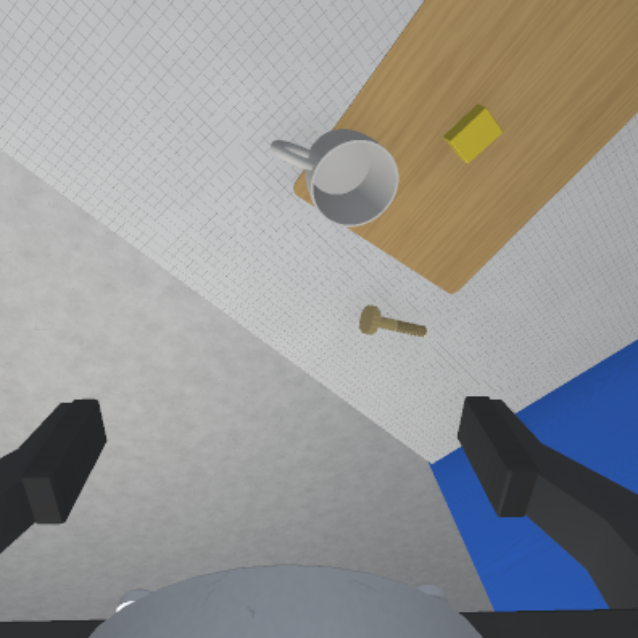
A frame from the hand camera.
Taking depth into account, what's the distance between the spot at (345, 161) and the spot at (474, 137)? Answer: 13 centimeters
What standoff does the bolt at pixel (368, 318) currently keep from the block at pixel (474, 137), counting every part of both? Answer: 20 centimeters
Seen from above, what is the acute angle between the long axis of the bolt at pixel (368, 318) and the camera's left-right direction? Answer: 22°
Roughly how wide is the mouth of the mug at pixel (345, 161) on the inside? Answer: 8 centimeters
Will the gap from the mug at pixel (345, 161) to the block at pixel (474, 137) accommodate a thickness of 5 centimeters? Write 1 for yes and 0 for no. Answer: 1
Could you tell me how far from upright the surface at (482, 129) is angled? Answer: 90°
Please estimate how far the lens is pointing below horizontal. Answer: 51°
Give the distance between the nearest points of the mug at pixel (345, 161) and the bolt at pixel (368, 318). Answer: 15 centimeters
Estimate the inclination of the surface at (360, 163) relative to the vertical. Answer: 89°
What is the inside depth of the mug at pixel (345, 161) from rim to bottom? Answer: 7 centimeters
